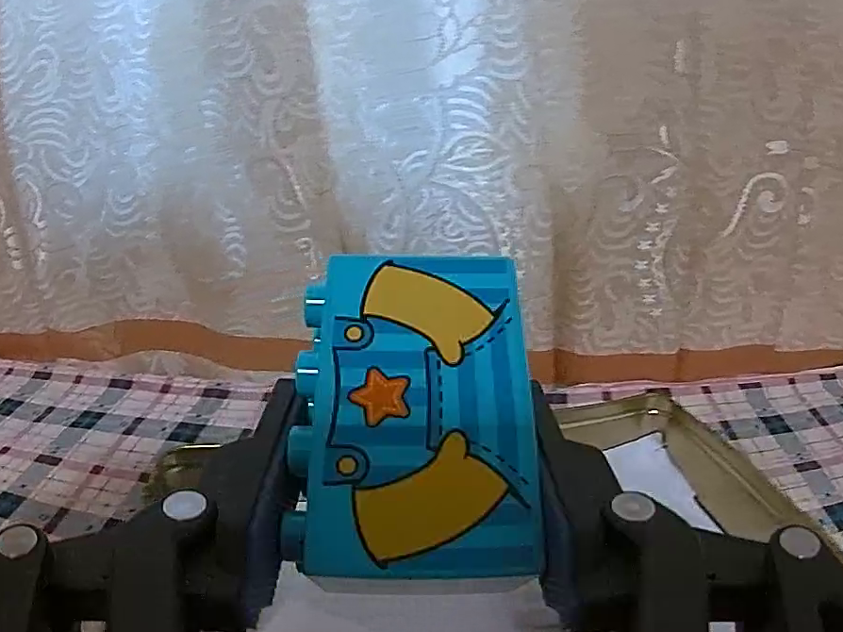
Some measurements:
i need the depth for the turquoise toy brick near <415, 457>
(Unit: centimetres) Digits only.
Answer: 9.1
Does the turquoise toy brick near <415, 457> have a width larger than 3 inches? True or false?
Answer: false
